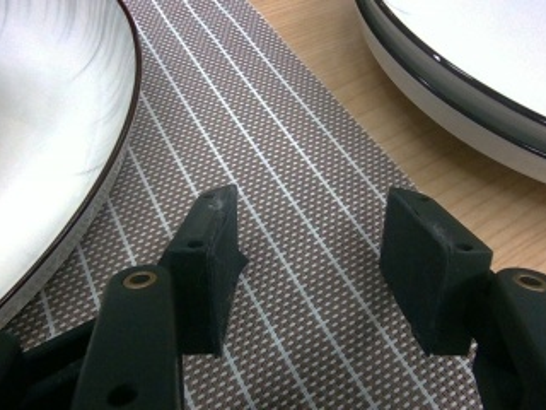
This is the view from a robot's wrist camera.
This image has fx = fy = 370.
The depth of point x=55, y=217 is 10.6 centimeters.
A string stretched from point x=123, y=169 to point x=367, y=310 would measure 9.0 centimeters.
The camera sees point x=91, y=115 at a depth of 12.4 centimeters.
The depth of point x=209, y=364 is 9.5 centimeters.
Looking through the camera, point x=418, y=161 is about 12.6 centimeters away.
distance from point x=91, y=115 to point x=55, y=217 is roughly 3.8 centimeters
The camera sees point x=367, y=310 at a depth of 10.1 centimeters.
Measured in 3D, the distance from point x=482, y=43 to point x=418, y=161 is 5.7 centimeters.
